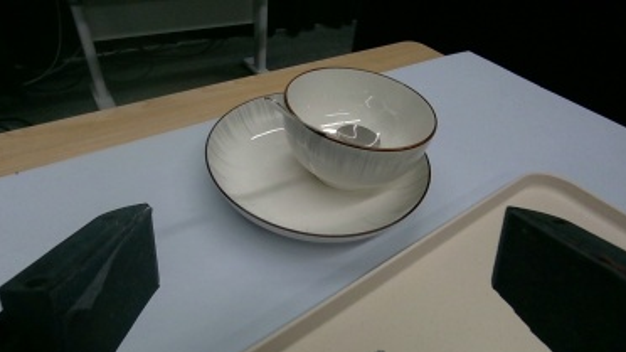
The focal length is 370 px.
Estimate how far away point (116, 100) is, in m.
1.593
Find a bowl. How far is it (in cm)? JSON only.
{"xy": [359, 120], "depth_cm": 32.0}
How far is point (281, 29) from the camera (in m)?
2.255
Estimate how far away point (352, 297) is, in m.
0.230
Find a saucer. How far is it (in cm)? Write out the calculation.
Location: (275, 192)
Edge pixels: (205, 143), (407, 213)
Span in pixels = √((407 - 205)² + (213 - 143)²) = 214 px
Physical span ≈ 16.4 cm
Depth = focal length × physical span / span in pixels = 370 × 16.4 / 214 = 28.4 cm
